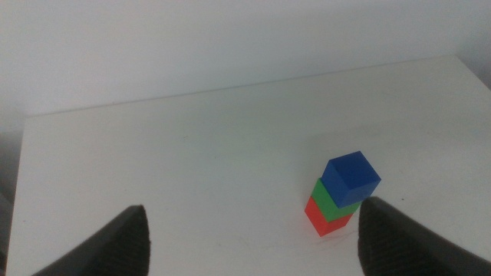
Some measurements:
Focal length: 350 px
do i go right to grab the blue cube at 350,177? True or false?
true
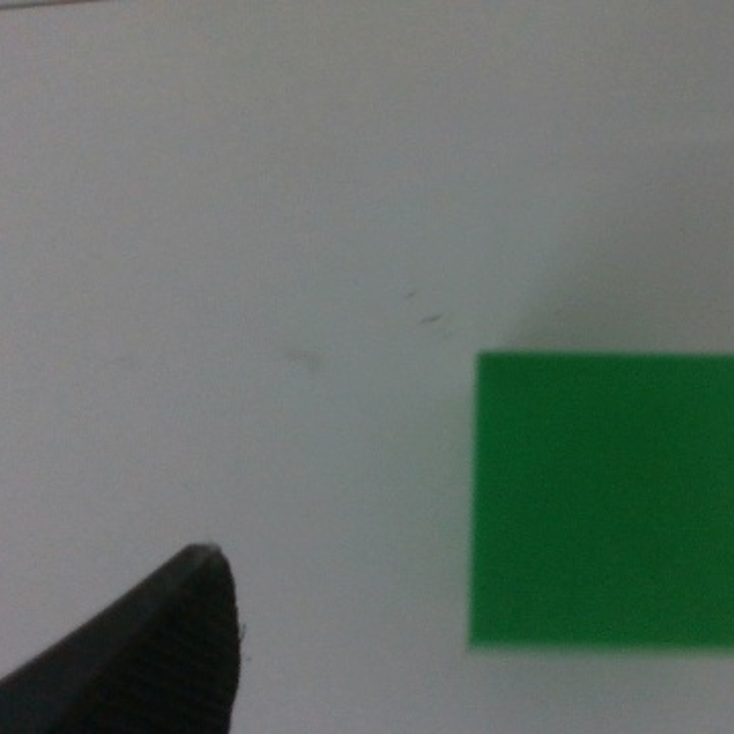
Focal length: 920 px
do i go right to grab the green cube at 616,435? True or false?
true
